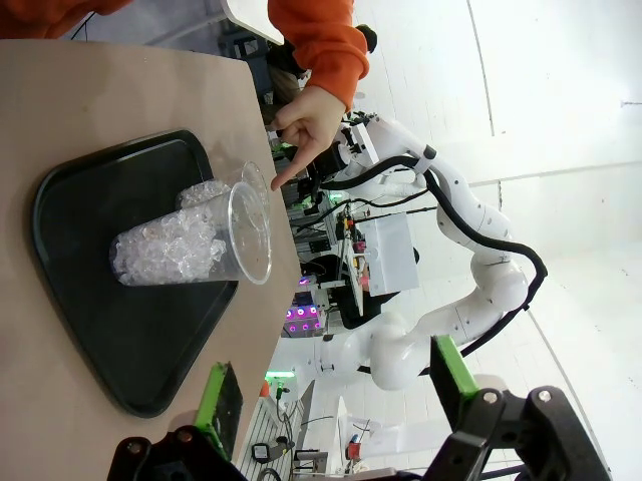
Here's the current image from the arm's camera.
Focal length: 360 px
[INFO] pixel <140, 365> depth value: 34.3 cm
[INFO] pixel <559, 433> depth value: 7.5 cm
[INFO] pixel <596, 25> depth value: 265.7 cm
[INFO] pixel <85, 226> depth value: 28.7 cm
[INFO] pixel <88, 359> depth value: 27.2 cm
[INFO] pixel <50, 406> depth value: 21.5 cm
